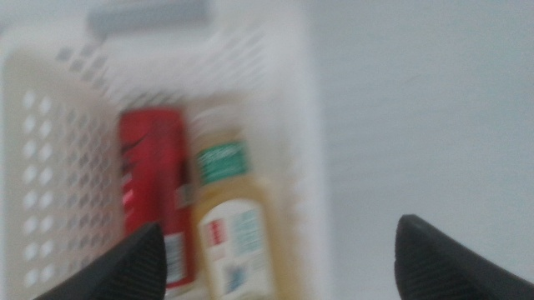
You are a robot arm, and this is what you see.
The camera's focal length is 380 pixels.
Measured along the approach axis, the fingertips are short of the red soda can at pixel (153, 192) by 6 inches.
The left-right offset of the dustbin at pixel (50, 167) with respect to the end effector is 6 inches to the left.
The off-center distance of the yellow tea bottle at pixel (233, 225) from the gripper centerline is 1 inch to the left.
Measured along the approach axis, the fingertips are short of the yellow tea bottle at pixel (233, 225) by 5 inches.
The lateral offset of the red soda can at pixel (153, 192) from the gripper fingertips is 3 inches to the left.
